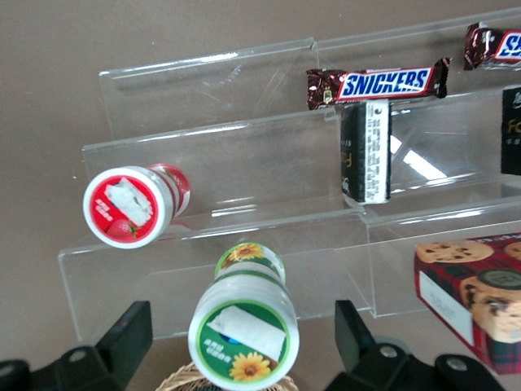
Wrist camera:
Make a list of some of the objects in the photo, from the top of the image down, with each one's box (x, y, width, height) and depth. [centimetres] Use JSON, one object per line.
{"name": "Snickers bar", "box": [464, 23, 57, 47], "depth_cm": 31.0}
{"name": "Snickers bar", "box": [307, 58, 143, 52], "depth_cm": 31.6}
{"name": "red plaid cookie box", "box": [414, 232, 107, 142], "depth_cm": 17.2}
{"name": "green lidded white bottle", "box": [188, 243, 112, 148], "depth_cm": 14.8}

